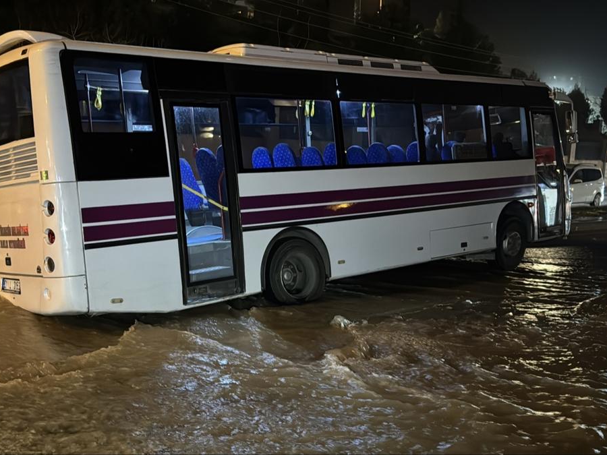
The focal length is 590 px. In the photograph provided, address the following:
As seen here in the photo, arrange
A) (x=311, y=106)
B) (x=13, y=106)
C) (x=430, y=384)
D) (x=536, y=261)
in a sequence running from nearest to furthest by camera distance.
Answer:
(x=430, y=384), (x=13, y=106), (x=311, y=106), (x=536, y=261)

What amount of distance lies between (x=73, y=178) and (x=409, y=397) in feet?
12.9

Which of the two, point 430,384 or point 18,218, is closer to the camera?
point 430,384

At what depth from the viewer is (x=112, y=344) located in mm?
6453

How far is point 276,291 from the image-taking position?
314 inches

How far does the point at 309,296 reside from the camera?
8.41m

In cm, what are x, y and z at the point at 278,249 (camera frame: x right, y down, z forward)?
(-33, 29, 794)

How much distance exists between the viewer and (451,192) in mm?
10165

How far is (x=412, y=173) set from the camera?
9.56m

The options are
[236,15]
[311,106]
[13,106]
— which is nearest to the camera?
[13,106]

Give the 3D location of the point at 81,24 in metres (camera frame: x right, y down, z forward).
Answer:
(-8.00, -7.33, 21.48)

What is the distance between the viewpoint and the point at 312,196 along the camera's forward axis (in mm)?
8234

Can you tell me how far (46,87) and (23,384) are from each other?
2940 mm

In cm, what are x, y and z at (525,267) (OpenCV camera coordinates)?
(451, 81, 1203)

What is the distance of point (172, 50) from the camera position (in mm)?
7116

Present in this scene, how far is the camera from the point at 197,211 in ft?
23.5

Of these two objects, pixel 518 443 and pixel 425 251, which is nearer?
pixel 518 443

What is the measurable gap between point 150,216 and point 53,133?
132cm

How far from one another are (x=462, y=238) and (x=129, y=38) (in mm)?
17187

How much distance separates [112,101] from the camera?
6.51m

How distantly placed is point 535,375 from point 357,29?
103 feet

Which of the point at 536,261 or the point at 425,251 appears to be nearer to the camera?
the point at 425,251

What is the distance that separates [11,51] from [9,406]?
13.0ft
